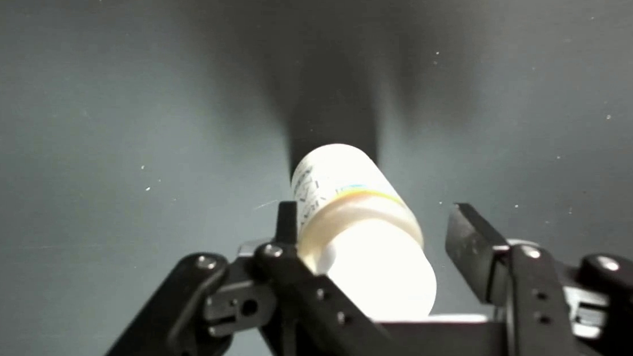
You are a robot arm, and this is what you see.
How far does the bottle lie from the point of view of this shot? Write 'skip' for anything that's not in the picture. 15.9cm or so.
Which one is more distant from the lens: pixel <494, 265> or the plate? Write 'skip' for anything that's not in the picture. skip
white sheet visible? No.
